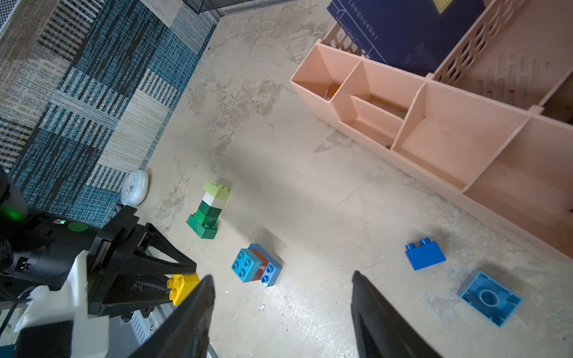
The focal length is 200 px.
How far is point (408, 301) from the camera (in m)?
0.235
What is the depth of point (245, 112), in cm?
48.5
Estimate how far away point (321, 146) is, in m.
0.351
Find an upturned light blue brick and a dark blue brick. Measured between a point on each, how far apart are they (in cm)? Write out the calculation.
Upturned light blue brick: at (490, 298), depth: about 19.2 cm
Dark blue brick: at (425, 254), depth: about 21.4 cm
Gap across the image: about 5.6 cm
Depth gap = 21.4 - 19.2 = 2.2 cm
Distance = sqrt(gap across the image^2 + depth gap^2) = sqrt(5.6^2 + 2.2^2) = 6.0 cm
